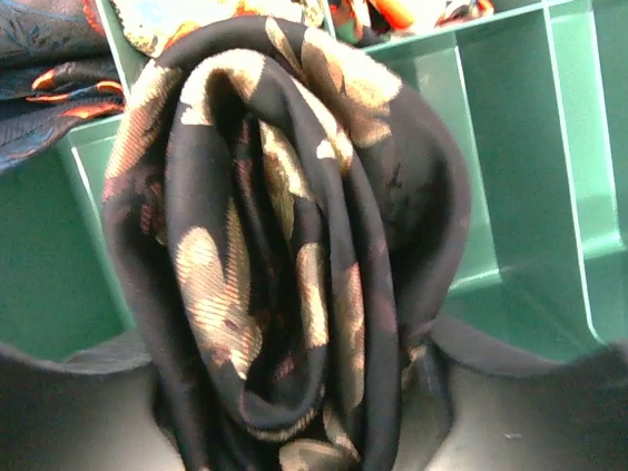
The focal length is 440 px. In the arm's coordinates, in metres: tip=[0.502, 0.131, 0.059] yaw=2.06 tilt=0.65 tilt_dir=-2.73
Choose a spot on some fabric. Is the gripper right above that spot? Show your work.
Fabric: at (284, 180)
Spot straight below the gripper: (299, 257)
Error right in the picture: about -0.005 m
Error up in the picture: about 0.039 m
Picture right, in the arm's axes = (cos(yaw), sin(yaw)) = (cos(2.06), sin(2.06)) = (-0.470, 0.883)
Picture up, in the arm's axes = (-sin(yaw), cos(yaw)) = (-0.883, -0.470)
Move = error right * picture right + error up * picture up = -0.005 * (-0.470, 0.883) + 0.039 * (-0.883, -0.470) = (-0.032, -0.023) m
New position = tip + move = (0.502, 0.131) + (-0.032, -0.023) = (0.470, 0.108) m
Length of the move = sqrt((-0.032)^2 + (-0.023)^2) = 0.039 m
Lined up (within 0.02 m)? 0.039 >= 0.02, so no
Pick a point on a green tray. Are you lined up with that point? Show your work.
Green tray: at (547, 87)
Spot straight below the gripper: (299, 257)
Error right in the picture: about 0.074 m
Error up in the picture: about 0.057 m
Picture right, in the arm's axes = (cos(yaw), sin(yaw)) = (cos(2.06), sin(2.06)) = (-0.470, 0.883)
Picture up, in the arm's axes = (-sin(yaw), cos(yaw)) = (-0.883, -0.470)
Move = error right * picture right + error up * picture up = 0.074 * (-0.470, 0.883) + 0.057 * (-0.883, -0.470) = (-0.085, 0.039) m
New position = tip + move = (0.502, 0.131) + (-0.085, 0.039) = (0.417, 0.170) m
Length of the move = sqrt((-0.085)^2 + 0.039^2) = 0.094 m
Lined up (within 0.02 m)? 0.094 >= 0.02, so no
